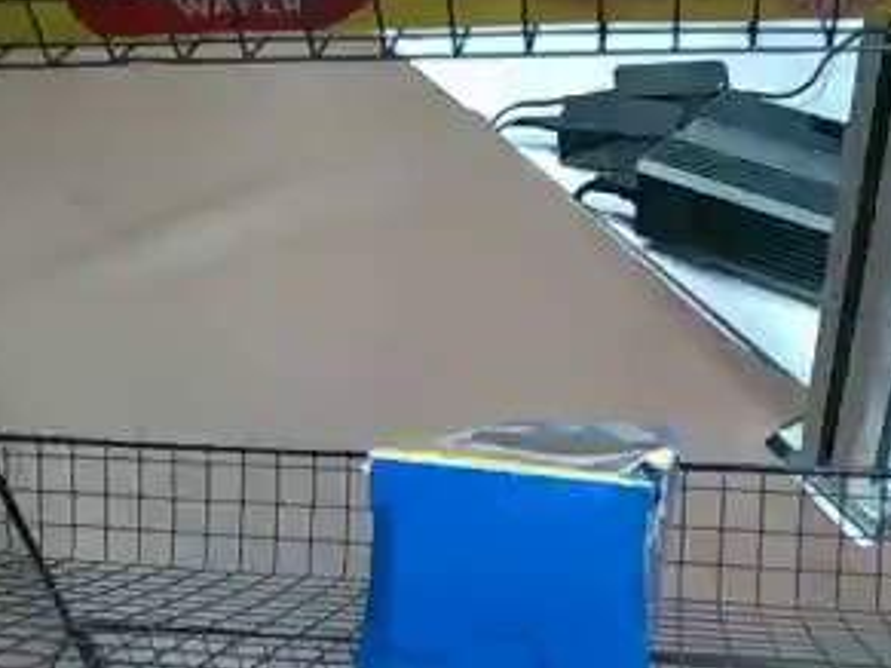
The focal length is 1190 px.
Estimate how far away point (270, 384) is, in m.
0.707
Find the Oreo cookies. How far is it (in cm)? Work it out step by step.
Position in the image: (506, 589)
Endpoints: (371, 567), (655, 593)
Size in the image = √((655 - 371)² + (593 - 567)²) = 285 px
Real size ≈ 5.4 cm
Depth = focal length × real size / size in the image = 1190 × 5.4 / 285 = 22.5 cm
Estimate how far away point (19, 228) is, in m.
0.857
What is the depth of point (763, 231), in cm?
71.9
